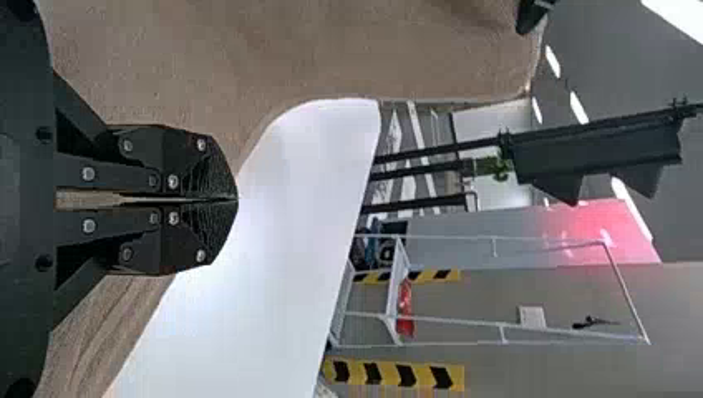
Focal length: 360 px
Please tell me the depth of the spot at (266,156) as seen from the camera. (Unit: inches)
15.5
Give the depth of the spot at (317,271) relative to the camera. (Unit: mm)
467
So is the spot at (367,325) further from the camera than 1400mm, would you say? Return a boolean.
True
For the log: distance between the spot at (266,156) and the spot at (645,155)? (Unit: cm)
196.4
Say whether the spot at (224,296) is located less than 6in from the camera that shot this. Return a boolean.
False
